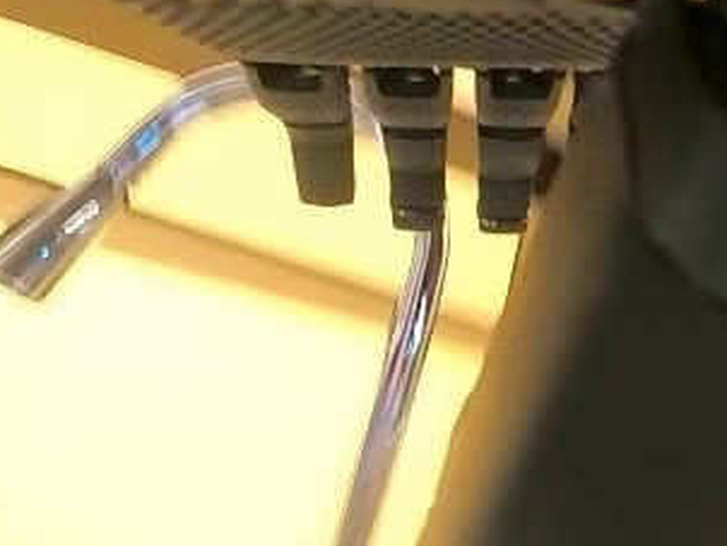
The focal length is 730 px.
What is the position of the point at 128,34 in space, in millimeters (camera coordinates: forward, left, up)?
(539, 152, 159)

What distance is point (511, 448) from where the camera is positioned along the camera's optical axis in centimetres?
7.2

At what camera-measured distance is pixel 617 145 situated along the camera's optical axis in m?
0.06

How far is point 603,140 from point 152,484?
0.43 meters

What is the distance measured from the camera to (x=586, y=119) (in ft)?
0.22

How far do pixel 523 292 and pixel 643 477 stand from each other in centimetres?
2.1

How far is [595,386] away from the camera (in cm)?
6.2

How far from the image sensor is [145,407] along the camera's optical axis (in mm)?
462

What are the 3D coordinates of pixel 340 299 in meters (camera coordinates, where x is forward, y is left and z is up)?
(0.493, 0.013, -0.018)

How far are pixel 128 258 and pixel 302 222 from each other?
0.348 ft

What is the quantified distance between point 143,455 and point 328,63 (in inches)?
15.87

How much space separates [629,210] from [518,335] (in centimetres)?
1.9

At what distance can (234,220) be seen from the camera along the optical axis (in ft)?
1.65

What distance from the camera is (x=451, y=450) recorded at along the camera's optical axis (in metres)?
0.09

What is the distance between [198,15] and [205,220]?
1.420ft

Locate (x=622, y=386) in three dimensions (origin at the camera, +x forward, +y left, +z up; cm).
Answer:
(6.1, -2.2, -1.0)

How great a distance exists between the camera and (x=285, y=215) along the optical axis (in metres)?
0.51

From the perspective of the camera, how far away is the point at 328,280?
49.6 centimetres
